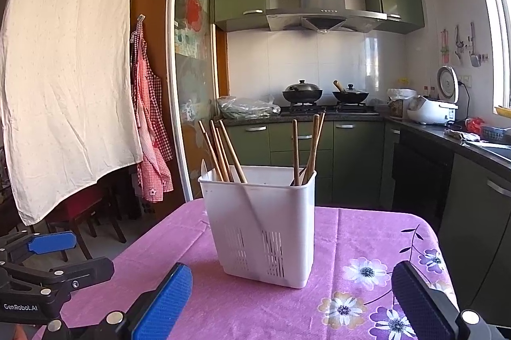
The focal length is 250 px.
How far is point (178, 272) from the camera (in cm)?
10.0
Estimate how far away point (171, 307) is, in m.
0.089
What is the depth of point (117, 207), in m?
1.991
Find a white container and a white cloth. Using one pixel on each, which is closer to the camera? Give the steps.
White container: at (261, 220), depth: about 29.2 cm
White cloth: at (85, 141), depth: about 80.2 cm
Comparison: 29.2 < 80.2
Closer: white container
